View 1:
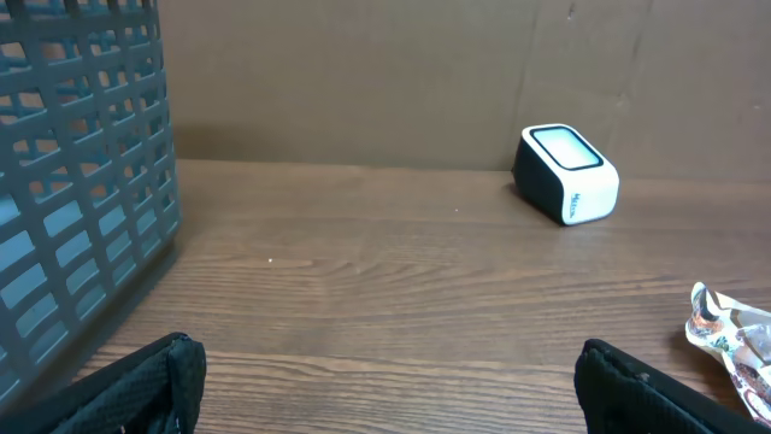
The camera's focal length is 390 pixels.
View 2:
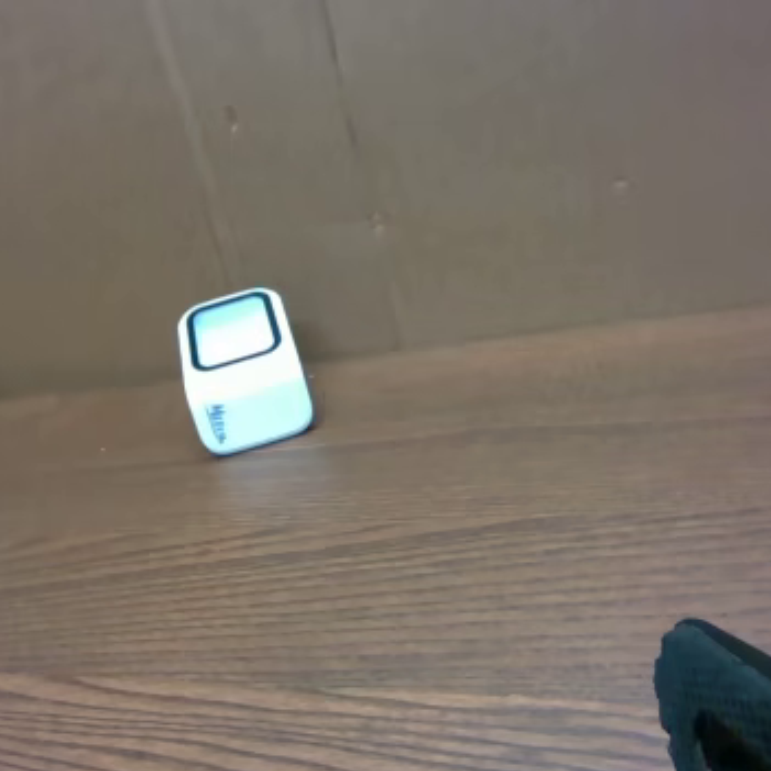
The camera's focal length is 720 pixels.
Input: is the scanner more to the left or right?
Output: left
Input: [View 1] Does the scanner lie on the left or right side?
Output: right
